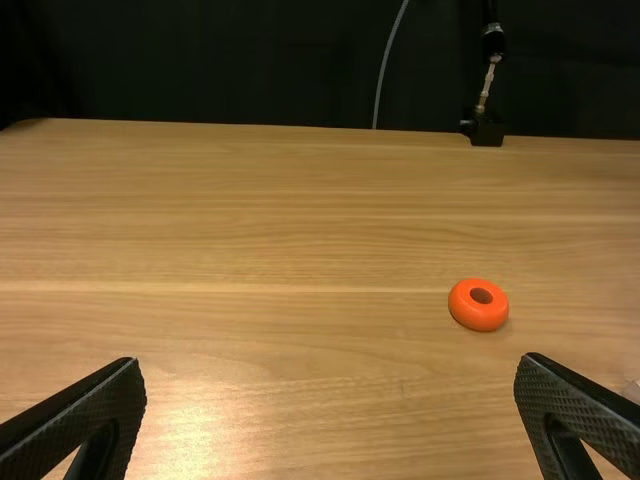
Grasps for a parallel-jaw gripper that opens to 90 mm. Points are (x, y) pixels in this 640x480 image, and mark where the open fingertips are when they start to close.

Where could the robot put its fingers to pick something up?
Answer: [[434, 293], [519, 330]]

